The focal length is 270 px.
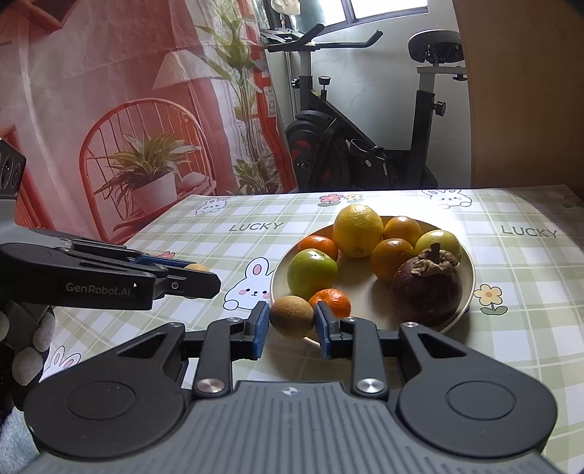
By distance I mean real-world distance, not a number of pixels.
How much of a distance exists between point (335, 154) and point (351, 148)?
30.1cm

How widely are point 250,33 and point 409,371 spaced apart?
1.23m

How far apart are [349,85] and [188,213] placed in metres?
1.11

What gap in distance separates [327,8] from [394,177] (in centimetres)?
110.3

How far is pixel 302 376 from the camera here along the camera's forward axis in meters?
0.19

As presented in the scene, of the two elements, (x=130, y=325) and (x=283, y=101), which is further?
(x=283, y=101)

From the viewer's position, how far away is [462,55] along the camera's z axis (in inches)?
21.63

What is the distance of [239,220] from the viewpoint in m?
0.46

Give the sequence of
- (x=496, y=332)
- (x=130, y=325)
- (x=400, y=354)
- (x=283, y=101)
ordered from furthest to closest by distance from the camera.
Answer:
(x=283, y=101) > (x=130, y=325) > (x=496, y=332) > (x=400, y=354)

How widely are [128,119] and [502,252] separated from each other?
2.775 ft

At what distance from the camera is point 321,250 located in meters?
0.28

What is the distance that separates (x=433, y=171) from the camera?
1.13 metres

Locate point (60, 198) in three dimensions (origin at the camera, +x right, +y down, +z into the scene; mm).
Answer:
(-577, -107, 499)

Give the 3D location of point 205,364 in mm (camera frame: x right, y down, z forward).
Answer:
(-23, 33, 65)

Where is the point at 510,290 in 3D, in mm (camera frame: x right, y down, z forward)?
(210, 47, 193)

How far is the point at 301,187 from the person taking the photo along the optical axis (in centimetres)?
140.5

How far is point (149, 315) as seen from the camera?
0.29 meters

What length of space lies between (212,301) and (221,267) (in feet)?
0.22

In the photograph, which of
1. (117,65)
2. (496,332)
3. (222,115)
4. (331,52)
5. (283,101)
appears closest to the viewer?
(496,332)

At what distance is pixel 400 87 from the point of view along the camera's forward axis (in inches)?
40.42

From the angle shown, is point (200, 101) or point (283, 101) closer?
point (200, 101)

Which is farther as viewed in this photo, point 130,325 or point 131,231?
point 131,231

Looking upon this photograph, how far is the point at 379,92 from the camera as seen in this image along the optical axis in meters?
1.12
